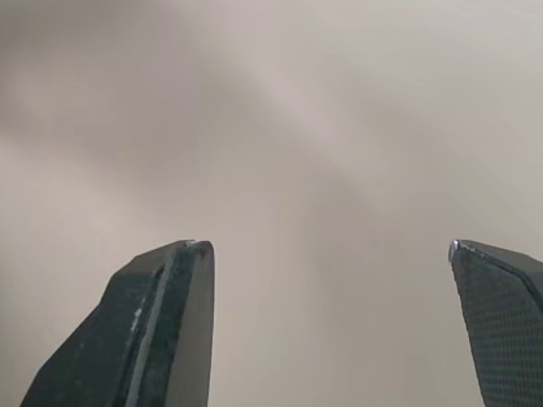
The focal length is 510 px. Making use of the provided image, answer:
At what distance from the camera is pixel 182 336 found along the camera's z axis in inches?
2.63

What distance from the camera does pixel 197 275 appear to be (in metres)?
0.080

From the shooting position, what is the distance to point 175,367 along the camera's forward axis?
64 millimetres

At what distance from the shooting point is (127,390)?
5.8cm

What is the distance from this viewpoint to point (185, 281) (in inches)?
2.91

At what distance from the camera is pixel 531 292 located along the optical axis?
71 mm

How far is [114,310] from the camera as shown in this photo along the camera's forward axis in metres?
0.067

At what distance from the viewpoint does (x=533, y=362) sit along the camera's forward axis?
6.9 cm
